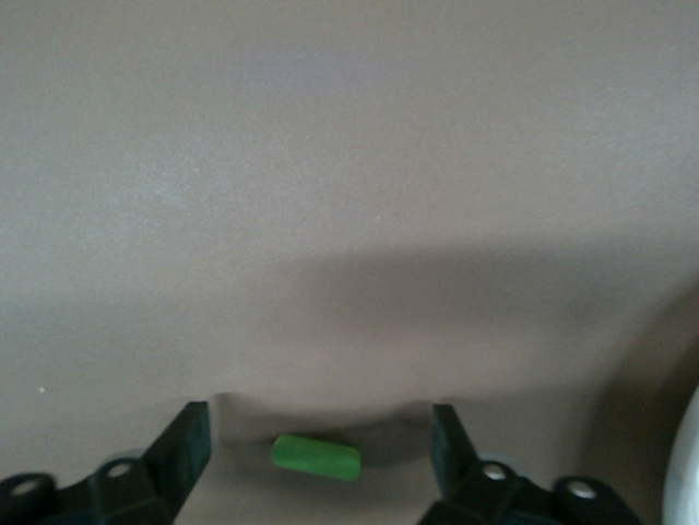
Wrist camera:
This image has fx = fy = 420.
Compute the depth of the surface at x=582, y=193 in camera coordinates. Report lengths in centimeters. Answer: Maybe 14.7 centimeters.
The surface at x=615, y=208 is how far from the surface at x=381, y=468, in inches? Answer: It's about 5.0 inches.
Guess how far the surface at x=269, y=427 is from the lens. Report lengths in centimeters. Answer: Looks like 15.8 centimeters.
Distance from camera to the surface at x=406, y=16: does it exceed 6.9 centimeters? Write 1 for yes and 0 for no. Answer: 1
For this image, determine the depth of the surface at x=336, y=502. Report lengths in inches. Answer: Close to 6.2 inches.
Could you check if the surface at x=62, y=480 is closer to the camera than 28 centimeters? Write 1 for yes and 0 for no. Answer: 1
